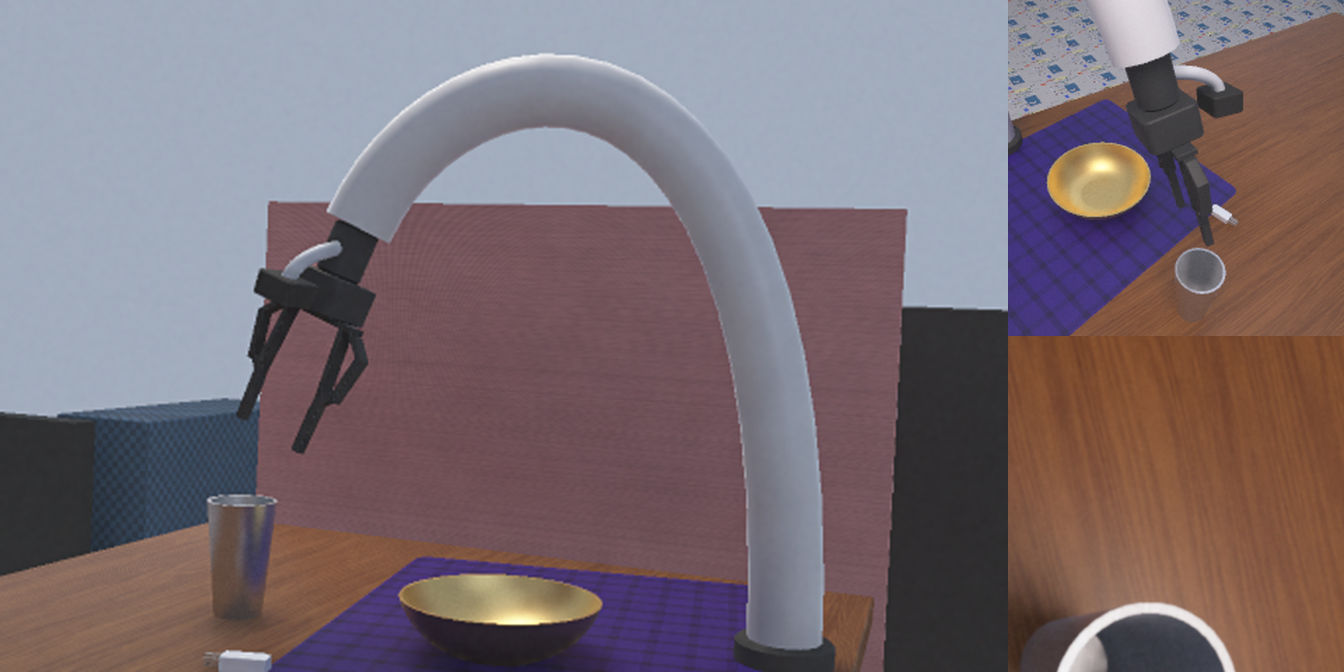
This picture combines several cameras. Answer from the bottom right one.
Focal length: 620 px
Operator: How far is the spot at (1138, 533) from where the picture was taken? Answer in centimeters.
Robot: 32.6 centimeters
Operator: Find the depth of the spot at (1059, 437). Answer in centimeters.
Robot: 31.5 centimeters
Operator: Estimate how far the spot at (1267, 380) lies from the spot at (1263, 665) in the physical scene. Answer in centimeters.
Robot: 16.2 centimeters
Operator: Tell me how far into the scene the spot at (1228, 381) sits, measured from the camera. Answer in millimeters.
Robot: 360 millimeters
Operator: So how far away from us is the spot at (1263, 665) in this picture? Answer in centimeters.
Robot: 34.7 centimeters
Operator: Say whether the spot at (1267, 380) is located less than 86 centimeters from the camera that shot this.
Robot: yes
